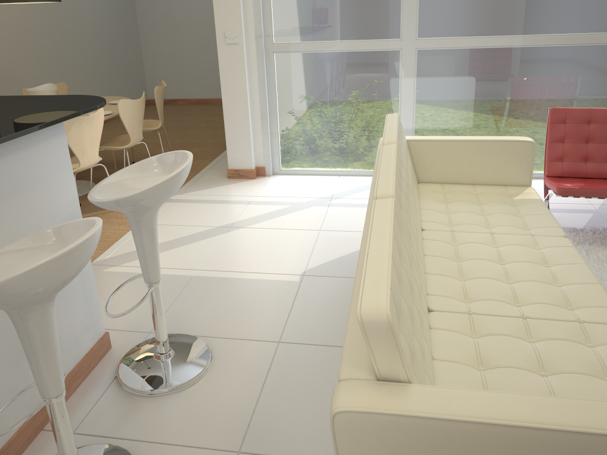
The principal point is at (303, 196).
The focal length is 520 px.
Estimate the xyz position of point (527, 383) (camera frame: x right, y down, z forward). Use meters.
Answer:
(0.70, 0.59, 1.65)

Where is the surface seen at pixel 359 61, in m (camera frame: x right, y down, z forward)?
(0.51, -1.23, 4.77)

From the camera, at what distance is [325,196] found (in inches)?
182

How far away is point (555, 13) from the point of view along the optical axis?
436 centimetres

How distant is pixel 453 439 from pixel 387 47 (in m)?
4.01

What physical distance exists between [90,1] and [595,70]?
266 inches

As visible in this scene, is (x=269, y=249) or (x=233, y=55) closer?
(x=269, y=249)

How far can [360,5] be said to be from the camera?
461cm

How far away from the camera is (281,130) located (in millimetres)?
5126

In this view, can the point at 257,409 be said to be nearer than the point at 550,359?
No

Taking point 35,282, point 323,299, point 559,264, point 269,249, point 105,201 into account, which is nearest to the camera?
point 35,282

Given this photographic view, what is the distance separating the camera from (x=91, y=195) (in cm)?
212

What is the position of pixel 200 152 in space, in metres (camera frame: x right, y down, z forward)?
(-1.23, -0.52, 6.25)

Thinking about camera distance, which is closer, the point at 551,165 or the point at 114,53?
the point at 551,165

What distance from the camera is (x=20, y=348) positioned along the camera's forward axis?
6.64 ft

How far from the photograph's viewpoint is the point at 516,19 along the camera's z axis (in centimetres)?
443

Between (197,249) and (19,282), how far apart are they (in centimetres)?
238

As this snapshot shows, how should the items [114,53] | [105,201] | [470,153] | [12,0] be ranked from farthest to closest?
[114,53] > [12,0] > [470,153] > [105,201]

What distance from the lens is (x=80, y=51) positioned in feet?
24.7

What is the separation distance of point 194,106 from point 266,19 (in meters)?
4.71

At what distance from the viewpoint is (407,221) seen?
2118 millimetres

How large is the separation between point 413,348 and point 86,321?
5.52ft

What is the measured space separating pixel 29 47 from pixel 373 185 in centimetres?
569
